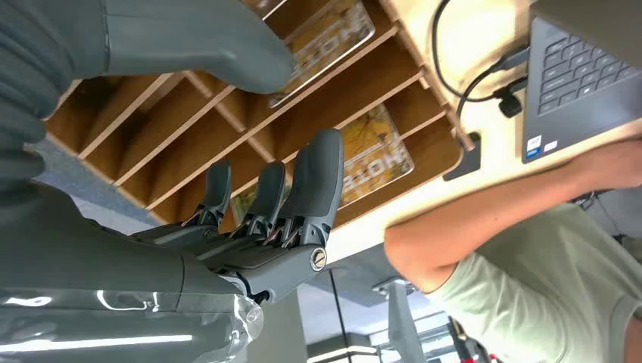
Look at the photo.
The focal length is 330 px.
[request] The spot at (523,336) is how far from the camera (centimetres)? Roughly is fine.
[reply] approx. 45 centimetres
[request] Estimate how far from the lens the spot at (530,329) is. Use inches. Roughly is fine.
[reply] approx. 18 inches
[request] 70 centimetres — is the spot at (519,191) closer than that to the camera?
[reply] yes
